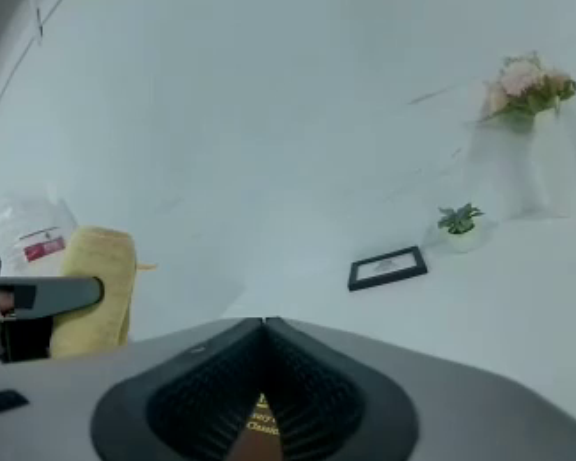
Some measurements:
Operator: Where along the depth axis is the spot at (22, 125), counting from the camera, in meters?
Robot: about 0.977 meters
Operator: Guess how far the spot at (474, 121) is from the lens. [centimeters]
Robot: about 47.7 centimeters
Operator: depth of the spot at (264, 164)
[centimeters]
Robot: about 63.7 centimeters
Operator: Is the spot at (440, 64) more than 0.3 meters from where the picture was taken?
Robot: yes
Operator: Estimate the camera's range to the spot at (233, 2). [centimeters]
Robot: about 53.1 centimeters
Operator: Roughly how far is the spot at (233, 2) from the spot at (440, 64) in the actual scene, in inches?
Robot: about 21.1 inches
